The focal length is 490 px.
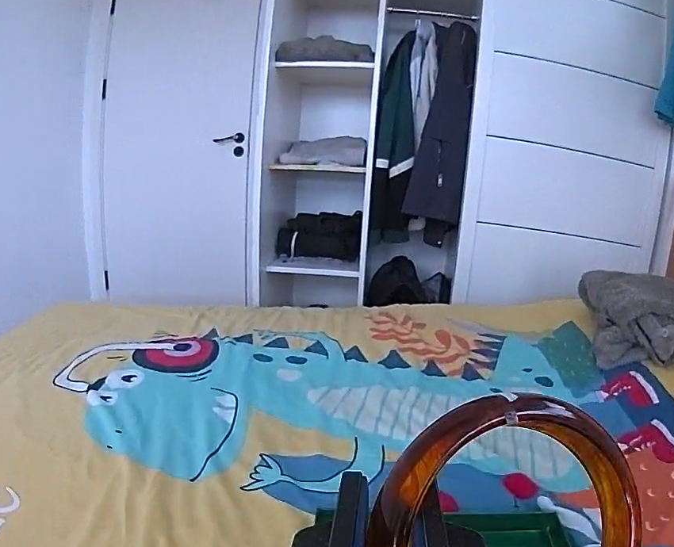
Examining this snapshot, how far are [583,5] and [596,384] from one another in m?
1.326

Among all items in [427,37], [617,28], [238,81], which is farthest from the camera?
[238,81]

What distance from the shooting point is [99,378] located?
0.879 m

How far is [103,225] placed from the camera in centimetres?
243.0

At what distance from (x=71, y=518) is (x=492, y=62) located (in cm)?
164.0

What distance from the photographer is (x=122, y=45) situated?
217.6 cm

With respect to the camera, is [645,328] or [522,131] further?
[522,131]

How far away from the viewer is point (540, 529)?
51.1 centimetres

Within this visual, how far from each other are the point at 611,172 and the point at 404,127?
0.747 m

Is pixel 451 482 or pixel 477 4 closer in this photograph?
pixel 451 482

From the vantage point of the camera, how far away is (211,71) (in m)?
2.158

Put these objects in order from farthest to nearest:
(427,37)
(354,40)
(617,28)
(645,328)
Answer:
(354,40)
(427,37)
(617,28)
(645,328)

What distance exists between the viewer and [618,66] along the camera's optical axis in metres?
1.399

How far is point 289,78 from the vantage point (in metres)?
1.839

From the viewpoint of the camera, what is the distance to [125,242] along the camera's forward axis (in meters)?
2.435

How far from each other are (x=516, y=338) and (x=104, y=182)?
86.04 inches

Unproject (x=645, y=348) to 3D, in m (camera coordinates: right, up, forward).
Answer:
(0.615, -0.130, 0.830)

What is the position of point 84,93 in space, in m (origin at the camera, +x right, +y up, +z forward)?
(-1.349, 1.008, 2.245)

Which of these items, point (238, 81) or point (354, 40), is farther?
point (238, 81)

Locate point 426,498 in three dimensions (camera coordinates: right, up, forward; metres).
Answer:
(0.019, -0.049, 0.099)

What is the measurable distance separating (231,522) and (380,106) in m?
1.468

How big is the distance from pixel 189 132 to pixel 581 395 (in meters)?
2.063

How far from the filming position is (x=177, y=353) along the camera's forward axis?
39.66 inches
